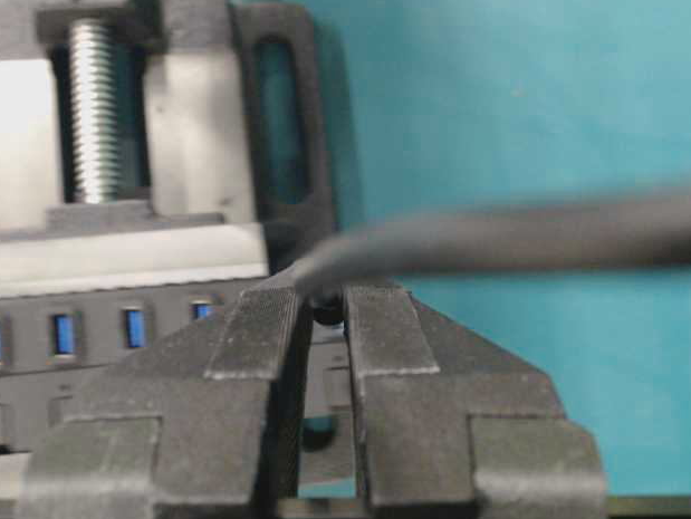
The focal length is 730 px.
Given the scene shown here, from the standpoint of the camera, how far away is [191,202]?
0.255 meters

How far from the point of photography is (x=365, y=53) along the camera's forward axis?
0.997 feet

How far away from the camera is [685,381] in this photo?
30.4 cm

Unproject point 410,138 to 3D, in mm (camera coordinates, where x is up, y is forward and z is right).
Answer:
(50, 301, 27)

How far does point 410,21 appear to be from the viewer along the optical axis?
1.012ft

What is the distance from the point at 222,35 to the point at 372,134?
0.235ft

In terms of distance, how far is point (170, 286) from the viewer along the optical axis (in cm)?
22.6

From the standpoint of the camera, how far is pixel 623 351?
30.2 cm

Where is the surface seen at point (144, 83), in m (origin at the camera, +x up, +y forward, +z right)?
(0.068, 0.281, -0.078)

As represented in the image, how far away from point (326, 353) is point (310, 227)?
0.217ft

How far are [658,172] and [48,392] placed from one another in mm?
258

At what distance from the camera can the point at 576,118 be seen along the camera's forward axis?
31.3cm

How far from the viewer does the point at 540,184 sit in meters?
0.307

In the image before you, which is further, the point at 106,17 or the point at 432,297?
the point at 432,297

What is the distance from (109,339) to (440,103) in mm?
167

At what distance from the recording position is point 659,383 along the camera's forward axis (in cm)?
30.3

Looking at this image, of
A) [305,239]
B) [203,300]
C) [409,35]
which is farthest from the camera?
[409,35]

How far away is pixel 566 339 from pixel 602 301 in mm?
23

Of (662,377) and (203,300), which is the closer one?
(203,300)

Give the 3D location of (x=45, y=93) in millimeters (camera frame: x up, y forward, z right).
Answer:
(58, 254, -105)

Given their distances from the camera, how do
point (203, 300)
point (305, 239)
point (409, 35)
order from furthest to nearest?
1. point (409, 35)
2. point (305, 239)
3. point (203, 300)

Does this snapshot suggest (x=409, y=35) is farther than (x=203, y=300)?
Yes
